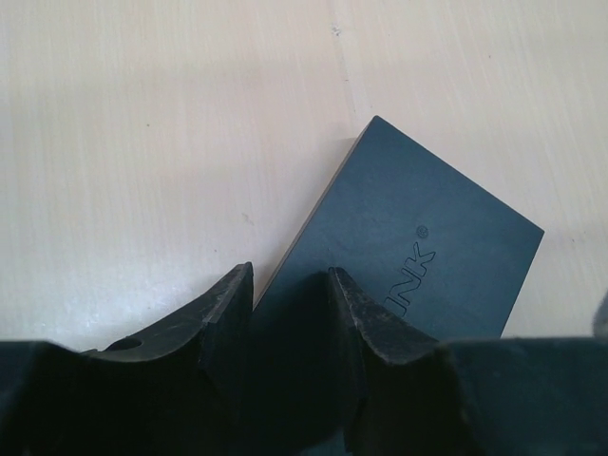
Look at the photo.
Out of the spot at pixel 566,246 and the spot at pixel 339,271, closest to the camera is the spot at pixel 339,271.
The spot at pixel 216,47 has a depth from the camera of 18.1 centimeters.
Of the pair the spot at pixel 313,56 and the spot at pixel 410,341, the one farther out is the spot at pixel 313,56.
